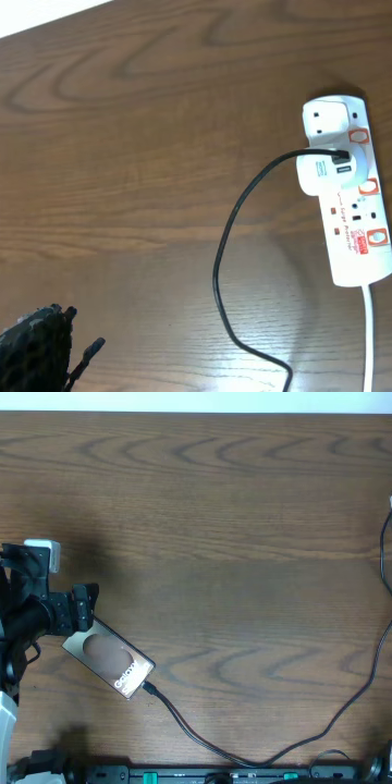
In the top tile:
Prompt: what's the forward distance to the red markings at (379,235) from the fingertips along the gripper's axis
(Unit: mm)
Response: Approximately 250 millimetres

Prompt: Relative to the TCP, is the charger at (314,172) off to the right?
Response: Yes

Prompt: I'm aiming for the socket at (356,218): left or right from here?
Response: Right

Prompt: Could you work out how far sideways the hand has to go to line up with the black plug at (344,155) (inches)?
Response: Right 4.3 inches

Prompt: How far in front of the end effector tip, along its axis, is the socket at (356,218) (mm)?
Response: Approximately 260 millimetres

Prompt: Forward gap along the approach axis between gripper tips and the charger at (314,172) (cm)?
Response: Approximately 26.5 centimetres

